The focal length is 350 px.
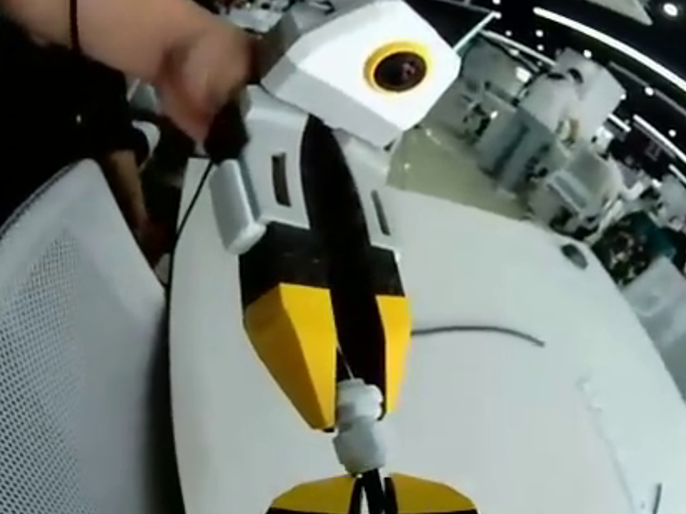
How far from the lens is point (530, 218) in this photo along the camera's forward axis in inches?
113.73

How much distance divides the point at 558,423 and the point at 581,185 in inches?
107.96

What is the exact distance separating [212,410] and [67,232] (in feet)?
0.593

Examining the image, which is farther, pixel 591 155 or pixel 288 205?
pixel 591 155

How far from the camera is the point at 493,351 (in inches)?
16.99

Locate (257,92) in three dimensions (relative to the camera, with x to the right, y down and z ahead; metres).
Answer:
(-0.033, -0.064, 0.123)

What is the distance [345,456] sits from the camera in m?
0.100

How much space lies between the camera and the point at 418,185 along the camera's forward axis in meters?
2.533

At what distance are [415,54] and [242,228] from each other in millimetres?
93

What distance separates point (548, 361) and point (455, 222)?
12.57 inches

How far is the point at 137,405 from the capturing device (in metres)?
0.233

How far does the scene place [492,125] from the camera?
133.31 inches

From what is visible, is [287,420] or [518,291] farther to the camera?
[518,291]

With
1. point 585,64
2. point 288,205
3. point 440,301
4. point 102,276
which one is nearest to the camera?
point 288,205

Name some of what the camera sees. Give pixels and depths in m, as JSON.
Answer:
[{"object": "gland", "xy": [358, 443], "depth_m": 0.099}]

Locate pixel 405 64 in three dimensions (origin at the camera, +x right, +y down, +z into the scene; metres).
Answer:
(0.023, -0.076, 0.122)

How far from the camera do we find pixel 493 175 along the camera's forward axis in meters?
3.277

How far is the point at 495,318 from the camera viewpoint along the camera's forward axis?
0.485 metres
